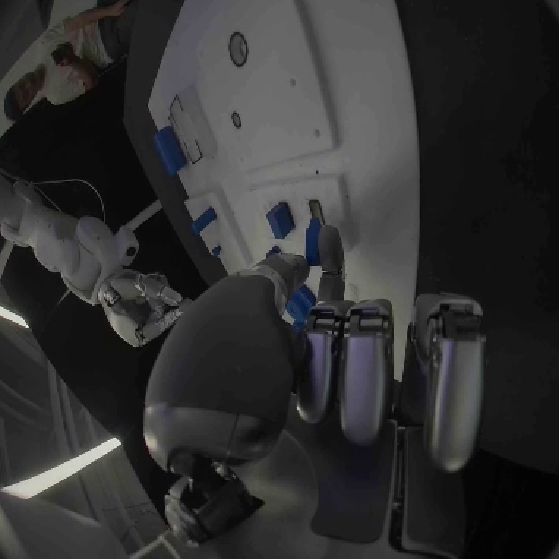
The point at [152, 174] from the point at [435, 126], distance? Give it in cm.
about 67.8 cm
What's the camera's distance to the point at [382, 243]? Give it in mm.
about 137 mm
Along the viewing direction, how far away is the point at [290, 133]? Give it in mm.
about 130 mm
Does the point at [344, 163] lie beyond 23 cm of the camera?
no
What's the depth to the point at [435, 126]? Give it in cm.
about 7.5 cm
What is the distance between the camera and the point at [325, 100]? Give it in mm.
about 100 mm
